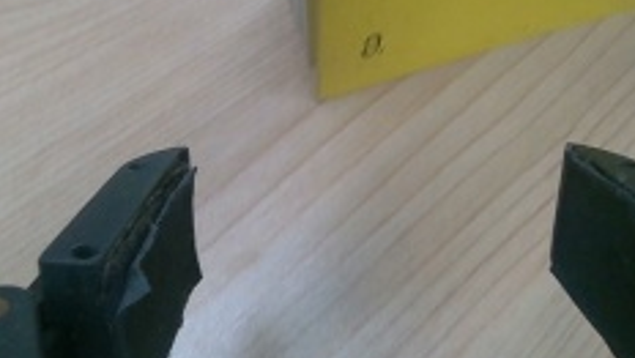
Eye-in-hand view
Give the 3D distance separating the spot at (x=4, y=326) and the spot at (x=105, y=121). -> 12 cm.
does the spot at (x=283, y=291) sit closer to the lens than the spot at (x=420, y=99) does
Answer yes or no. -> Yes.
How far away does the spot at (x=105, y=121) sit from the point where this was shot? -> 18 cm.
